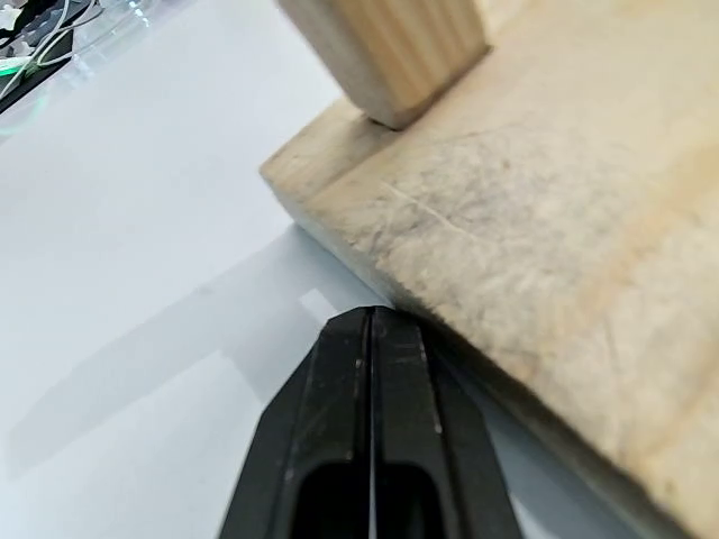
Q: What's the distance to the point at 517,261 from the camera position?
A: 0.07 meters.
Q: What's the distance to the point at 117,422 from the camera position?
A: 0.11 meters.
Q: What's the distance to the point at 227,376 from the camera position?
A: 0.10 meters.
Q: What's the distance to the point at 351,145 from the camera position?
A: 0.10 meters.
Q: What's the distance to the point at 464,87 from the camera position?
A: 0.10 meters.
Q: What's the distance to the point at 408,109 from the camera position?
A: 0.10 meters.
